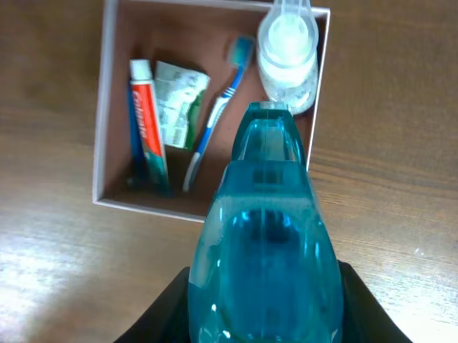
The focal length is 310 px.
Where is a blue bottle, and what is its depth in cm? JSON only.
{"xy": [265, 293], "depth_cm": 6.2}
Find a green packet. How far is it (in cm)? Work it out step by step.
Location: (180, 82)
Endpoints: (165, 144), (184, 67)
Span in pixels = sqrt((184 - 165)**2 + (144 - 67)**2) = 79 px
True span ~ 8.4 cm
Depth = focal length * true span / span in pixels = 310 * 8.4 / 79 = 33.0 cm
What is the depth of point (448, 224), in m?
0.346
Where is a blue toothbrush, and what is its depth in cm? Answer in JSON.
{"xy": [242, 48], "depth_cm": 34.2}
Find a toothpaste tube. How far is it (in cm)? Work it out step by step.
Location: (142, 86)
Endpoints: (138, 60), (159, 191)
Span in pixels = sqrt((159 - 138)**2 + (191 - 60)**2) = 133 px
True span ~ 14.2 cm
Depth = focal length * true span / span in pixels = 310 * 14.2 / 133 = 33.1 cm
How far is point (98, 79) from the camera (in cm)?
37.3
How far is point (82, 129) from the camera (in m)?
0.382
